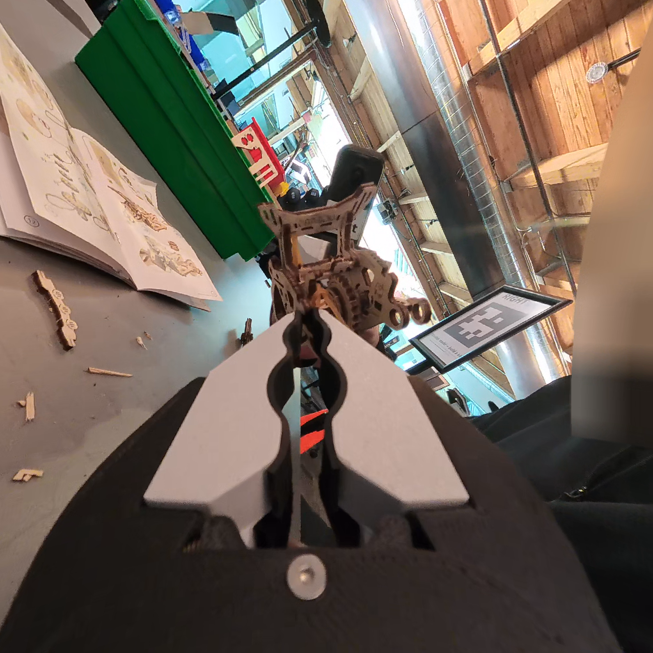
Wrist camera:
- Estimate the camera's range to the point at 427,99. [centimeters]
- ~397.3 cm.
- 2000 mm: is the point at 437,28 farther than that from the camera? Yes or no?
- Yes.
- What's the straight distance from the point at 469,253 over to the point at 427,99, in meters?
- ~1.834 m.
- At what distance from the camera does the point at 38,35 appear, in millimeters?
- ~320 mm.
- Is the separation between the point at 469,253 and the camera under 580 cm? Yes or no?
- Yes.
